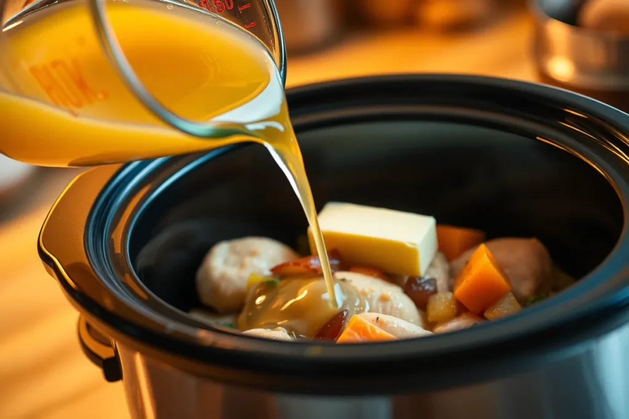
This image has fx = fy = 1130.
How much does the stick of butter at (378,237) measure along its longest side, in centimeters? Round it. 7 centimeters
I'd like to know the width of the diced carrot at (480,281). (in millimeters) 26 millimeters
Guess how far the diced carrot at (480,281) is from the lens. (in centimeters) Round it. 54 centimeters
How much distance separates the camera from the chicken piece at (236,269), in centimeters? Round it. 57 centimeters
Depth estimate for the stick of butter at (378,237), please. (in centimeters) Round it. 56 centimeters
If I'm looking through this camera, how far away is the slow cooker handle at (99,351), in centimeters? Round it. 51 centimeters
